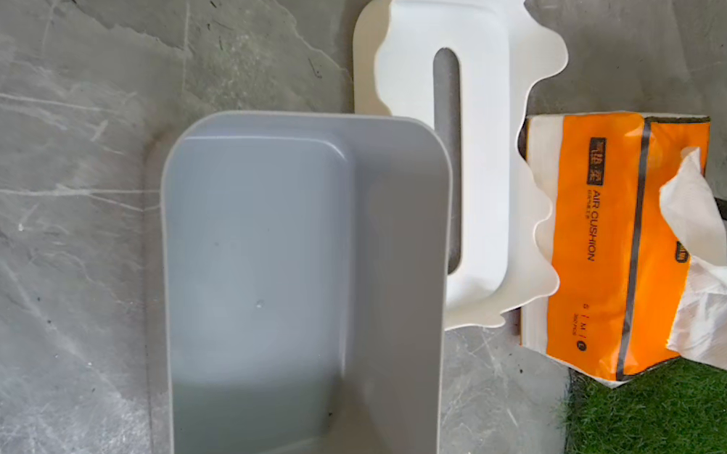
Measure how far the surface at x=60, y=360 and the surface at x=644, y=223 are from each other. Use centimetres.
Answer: ~32.3 cm
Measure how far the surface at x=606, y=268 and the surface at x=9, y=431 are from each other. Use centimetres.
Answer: ~33.1 cm
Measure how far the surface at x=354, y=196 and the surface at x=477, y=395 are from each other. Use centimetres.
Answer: ~17.7 cm
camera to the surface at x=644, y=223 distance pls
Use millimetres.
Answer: ~298 mm
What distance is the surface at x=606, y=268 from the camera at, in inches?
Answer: ~12.1 in
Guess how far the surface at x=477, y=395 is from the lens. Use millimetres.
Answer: ~366 mm
